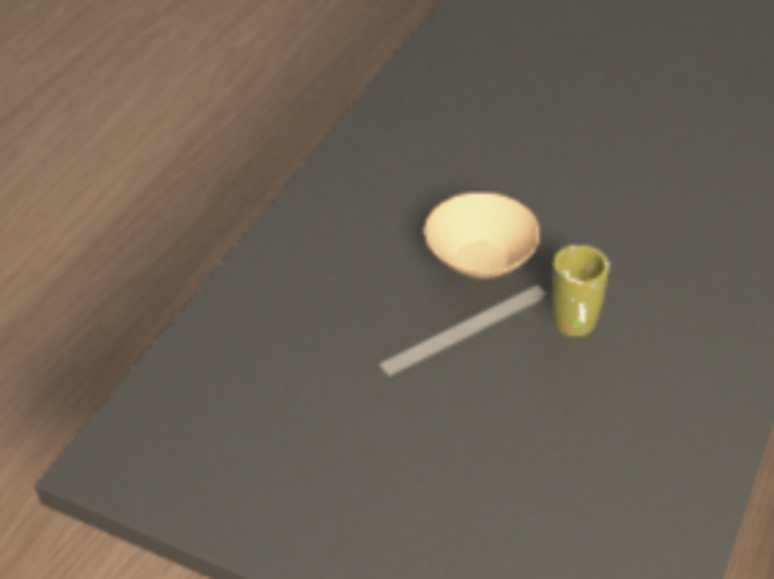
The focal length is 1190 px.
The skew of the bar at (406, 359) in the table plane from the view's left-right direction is 32 deg.
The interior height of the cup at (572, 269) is 0.061 metres.
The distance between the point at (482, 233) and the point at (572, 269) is 0.119 metres.
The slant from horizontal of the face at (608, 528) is 0 deg.
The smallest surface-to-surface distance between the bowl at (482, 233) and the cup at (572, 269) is 0.036 metres.
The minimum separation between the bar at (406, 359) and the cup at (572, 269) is 0.018 metres.
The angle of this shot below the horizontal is 46 deg.
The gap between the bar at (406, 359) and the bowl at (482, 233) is 0.022 metres.
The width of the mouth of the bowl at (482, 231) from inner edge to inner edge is 0.100 metres.
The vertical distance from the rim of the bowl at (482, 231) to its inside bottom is 0.035 metres.
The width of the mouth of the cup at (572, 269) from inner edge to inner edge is 0.039 metres.
